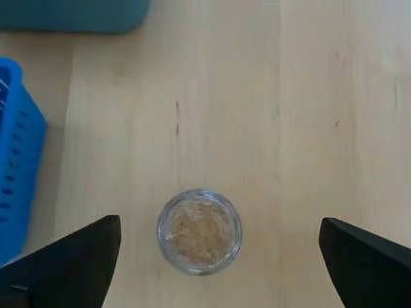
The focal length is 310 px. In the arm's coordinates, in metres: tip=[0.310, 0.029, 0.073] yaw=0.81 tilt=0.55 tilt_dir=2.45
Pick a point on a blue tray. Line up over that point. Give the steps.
Blue tray: at (6, 192)
Going straight down, the gripper lands at: (212, 233)
Offset right in the image ≈ -0.106 m
Offset up in the image ≈ 0.020 m
Image right, in the arm's axes = (cos(yaw), sin(yaw)) = (cos(0.81), sin(0.81)) = (0.689, 0.724)
Image up, in the arm's axes = (-sin(yaw), cos(yaw)) = (-0.724, 0.689)
Move = offset right · image right + offset up · image up = -0.106 · (0.689, 0.724) + 0.020 · (-0.724, 0.689) = (-0.088, -0.063) m
New position = tip + move = (0.310, 0.029) + (-0.088, -0.063) = (0.222, -0.034) m
Distance to move = √((-0.088)² + (-0.063)²) = 0.108 m
Lined up before moving (within 0.02 m)? 0.108 ≥ 0.02, so no
